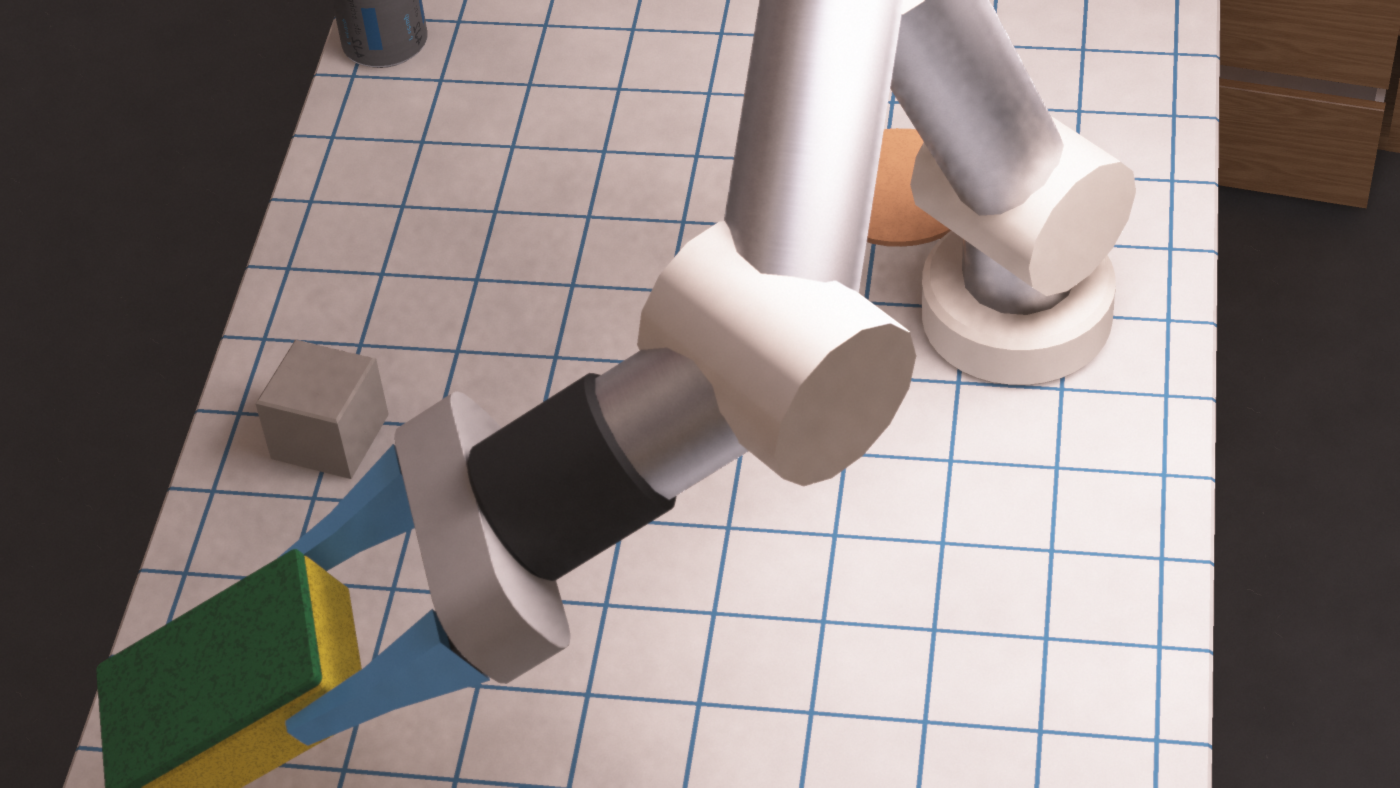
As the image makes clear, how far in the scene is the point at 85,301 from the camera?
250.5cm

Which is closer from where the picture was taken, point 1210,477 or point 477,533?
point 477,533

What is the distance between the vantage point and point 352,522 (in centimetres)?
114.0

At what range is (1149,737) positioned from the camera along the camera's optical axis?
122.9 centimetres

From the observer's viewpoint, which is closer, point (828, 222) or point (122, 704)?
point (828, 222)

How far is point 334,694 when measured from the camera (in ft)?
3.58

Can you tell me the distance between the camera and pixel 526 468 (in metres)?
1.07

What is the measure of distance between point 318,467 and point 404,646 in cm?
30.8

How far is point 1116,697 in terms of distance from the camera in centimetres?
124.5

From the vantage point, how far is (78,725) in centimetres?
217.3

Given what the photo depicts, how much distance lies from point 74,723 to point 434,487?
46.44 inches

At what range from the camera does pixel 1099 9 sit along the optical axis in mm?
1579

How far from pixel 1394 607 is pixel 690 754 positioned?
1.10m

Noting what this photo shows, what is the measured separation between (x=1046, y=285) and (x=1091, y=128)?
0.710 feet

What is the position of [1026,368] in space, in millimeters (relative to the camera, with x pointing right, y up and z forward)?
(171, 13, 1366)

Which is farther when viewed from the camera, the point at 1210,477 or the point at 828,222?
the point at 1210,477

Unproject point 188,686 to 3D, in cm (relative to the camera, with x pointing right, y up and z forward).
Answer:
(-22.0, -12.6, 112.3)

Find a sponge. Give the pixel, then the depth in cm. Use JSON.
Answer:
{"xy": [226, 681], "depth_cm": 111.2}
